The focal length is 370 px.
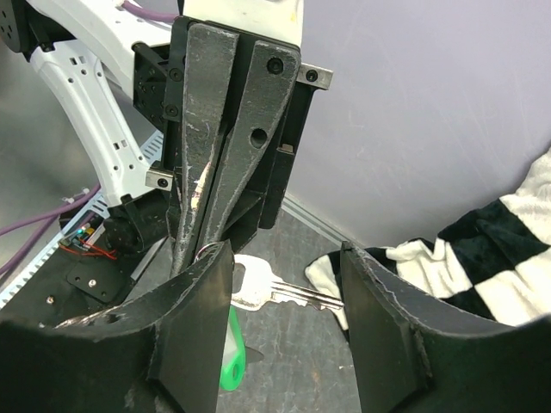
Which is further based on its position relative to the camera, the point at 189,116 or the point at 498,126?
the point at 498,126

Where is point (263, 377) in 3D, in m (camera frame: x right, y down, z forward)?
(-0.018, 0.270, 0.587)

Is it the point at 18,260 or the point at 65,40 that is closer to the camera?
the point at 65,40

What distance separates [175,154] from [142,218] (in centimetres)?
28.3

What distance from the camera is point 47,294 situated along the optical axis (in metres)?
0.51

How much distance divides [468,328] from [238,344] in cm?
12.3

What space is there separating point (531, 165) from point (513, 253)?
15.5cm

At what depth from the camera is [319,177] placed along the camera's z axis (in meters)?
0.79

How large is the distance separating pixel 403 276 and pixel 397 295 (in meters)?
0.61

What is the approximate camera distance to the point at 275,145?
191mm

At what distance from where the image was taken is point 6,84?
618 millimetres

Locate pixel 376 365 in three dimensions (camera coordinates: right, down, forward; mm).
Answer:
(24, 38, 88)

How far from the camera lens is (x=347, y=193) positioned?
787 mm

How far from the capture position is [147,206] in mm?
477

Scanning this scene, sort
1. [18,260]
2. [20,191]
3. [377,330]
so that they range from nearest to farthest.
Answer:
[377,330]
[18,260]
[20,191]

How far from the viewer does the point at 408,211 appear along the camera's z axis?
761 millimetres

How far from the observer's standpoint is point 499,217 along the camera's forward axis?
591 millimetres

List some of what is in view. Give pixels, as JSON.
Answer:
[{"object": "bright green tag", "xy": [231, 356]}]
